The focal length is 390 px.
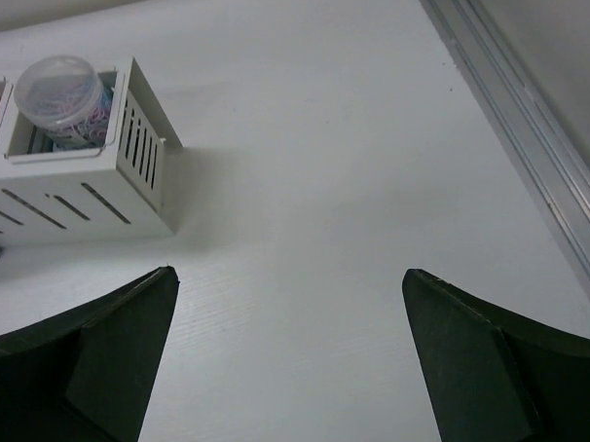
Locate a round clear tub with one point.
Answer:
[65,89]

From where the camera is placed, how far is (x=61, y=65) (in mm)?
279

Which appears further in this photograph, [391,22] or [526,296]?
[391,22]

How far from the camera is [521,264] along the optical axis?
34.9cm

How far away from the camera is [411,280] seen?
14.3 cm

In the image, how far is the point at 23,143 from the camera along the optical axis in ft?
0.940

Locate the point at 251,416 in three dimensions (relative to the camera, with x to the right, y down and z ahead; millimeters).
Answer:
(-35, 159, 308)

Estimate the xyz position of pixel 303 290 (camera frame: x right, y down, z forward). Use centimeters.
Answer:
(0.7, 6.3, 34.9)

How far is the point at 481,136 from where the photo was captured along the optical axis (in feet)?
1.340

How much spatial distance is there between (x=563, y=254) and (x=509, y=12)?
345mm

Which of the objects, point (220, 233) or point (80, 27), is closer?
point (220, 233)

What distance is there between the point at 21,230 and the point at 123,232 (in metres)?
0.090

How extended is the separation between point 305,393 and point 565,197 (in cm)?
32.8

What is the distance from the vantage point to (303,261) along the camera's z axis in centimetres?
36.1

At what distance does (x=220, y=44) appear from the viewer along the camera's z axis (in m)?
0.486

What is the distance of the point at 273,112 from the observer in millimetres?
436

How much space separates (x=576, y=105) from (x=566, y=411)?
502mm

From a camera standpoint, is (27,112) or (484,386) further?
(27,112)
